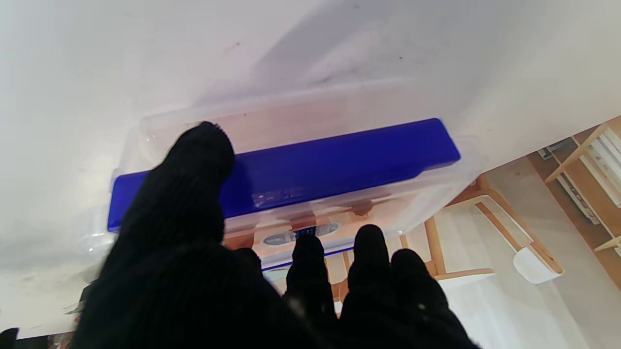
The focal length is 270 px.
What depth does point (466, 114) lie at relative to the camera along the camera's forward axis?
0.746ft

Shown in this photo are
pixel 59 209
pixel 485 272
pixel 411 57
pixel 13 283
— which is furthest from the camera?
pixel 485 272

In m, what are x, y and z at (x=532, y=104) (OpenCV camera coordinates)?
(0.203, -0.061, 0.240)

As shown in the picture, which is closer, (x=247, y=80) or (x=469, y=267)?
(x=247, y=80)

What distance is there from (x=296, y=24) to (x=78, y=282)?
46.3 cm

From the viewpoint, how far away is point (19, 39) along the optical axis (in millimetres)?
105

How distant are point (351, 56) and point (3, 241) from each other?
33.7cm

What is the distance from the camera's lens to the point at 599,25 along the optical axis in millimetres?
171

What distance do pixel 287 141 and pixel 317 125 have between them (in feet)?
0.08

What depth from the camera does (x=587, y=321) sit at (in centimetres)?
33.1

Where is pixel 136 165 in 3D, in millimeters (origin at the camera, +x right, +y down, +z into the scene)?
(-124, -5, 187)

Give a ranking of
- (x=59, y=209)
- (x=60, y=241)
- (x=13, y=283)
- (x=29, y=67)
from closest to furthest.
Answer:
(x=29, y=67), (x=59, y=209), (x=60, y=241), (x=13, y=283)

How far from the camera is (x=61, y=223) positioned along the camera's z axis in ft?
0.76

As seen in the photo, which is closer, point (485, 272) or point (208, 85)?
point (208, 85)

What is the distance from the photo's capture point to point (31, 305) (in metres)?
0.41

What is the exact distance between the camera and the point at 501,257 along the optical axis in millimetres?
415

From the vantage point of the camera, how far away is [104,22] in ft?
0.35

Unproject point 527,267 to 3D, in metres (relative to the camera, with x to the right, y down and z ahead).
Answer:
(0.324, 0.144, 0.392)

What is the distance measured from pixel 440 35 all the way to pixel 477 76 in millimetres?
58

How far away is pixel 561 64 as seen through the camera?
0.20m

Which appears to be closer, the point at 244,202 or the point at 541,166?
the point at 244,202

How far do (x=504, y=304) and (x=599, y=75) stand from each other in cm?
32.2

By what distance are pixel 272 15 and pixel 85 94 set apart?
0.336 ft
